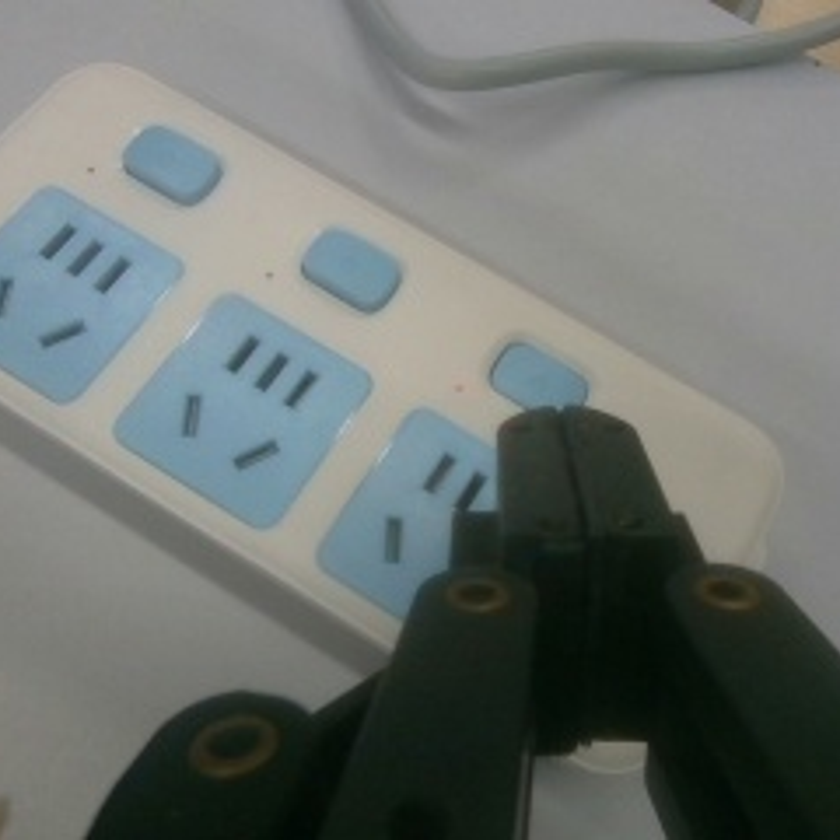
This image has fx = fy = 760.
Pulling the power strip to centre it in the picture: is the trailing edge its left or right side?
left

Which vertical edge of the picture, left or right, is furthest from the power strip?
right

